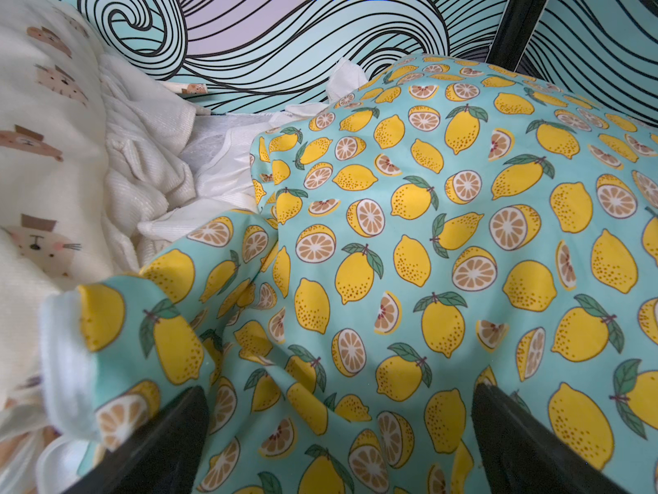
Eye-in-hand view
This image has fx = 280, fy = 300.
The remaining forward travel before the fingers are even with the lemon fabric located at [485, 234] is 6.9 cm.
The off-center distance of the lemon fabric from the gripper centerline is 8.0 cm right.
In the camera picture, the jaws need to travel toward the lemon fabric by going up.
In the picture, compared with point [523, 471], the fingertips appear higher.
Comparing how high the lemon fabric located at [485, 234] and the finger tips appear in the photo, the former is higher.
